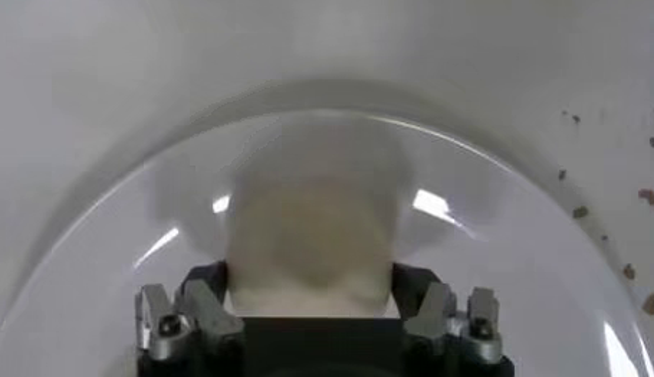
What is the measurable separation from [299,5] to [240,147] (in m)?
0.086

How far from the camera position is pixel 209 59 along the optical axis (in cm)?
23.8

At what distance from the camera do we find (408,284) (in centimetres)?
20.9

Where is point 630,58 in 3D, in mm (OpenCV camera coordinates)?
(163, -71, 264)

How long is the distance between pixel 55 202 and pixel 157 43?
3.81 inches

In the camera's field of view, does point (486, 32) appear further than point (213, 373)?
Yes

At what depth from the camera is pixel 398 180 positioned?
0.233m

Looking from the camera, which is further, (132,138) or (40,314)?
(132,138)

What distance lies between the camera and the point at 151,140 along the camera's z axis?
23.5 centimetres

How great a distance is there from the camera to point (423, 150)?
227mm

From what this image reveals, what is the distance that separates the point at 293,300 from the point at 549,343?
13.0cm

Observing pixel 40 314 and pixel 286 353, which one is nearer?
pixel 286 353

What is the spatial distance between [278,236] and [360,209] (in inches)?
1.74

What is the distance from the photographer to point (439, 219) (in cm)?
24.0

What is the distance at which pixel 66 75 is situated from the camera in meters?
0.230

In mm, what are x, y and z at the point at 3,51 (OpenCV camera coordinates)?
(-168, -71, 226)

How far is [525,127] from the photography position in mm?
257
